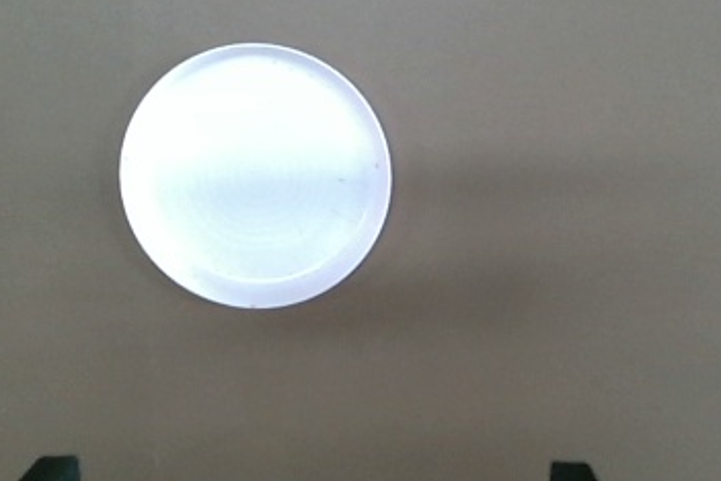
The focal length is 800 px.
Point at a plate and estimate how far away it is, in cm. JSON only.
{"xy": [255, 155], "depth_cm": 55.8}
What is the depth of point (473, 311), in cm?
59.3
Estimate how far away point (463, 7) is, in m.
0.548
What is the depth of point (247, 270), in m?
0.573
